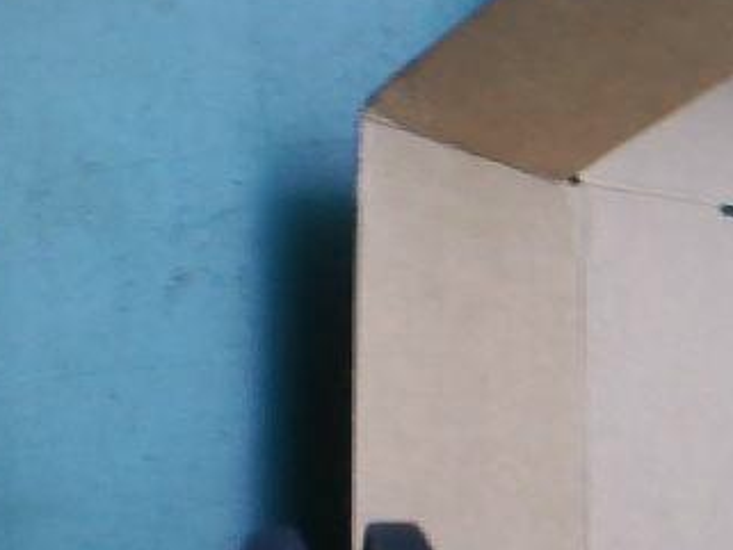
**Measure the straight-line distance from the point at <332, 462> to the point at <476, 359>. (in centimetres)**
5.6 cm

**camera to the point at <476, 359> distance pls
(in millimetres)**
340 mm

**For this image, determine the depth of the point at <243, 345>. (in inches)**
12.3 in

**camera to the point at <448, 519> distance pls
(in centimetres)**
32.7 cm

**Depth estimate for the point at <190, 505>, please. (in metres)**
0.297 m

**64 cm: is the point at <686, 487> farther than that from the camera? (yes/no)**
no

